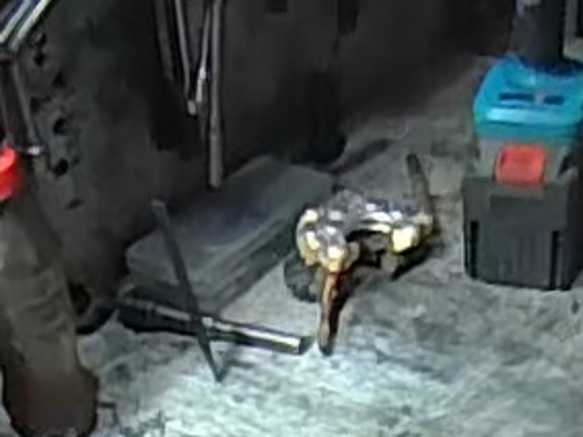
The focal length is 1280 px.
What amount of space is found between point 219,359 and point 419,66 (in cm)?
44.1

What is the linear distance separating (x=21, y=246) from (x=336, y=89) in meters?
0.430

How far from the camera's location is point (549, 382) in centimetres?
78.9

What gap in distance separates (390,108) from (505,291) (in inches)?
11.71

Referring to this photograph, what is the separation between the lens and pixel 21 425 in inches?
30.53

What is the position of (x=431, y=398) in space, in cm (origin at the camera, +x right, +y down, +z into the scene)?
(8.6, 11.0, 78.1)

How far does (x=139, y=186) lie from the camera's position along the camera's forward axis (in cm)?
88.5

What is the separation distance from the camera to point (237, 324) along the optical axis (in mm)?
851

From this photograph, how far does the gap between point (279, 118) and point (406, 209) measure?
194 millimetres

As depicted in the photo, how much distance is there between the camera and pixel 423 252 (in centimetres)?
90.2

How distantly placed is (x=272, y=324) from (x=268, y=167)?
5.96 inches

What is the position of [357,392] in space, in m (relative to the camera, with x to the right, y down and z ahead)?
(0.041, 0.108, 0.790)

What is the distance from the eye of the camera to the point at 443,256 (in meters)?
0.906

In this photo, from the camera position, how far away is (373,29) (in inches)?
43.72

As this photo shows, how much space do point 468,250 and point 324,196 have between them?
12.4 centimetres

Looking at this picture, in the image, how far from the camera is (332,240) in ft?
2.841

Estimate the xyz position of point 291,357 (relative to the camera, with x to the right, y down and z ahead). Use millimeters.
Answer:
(0, 90, 828)

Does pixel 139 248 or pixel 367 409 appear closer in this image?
pixel 367 409

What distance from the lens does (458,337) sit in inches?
32.67
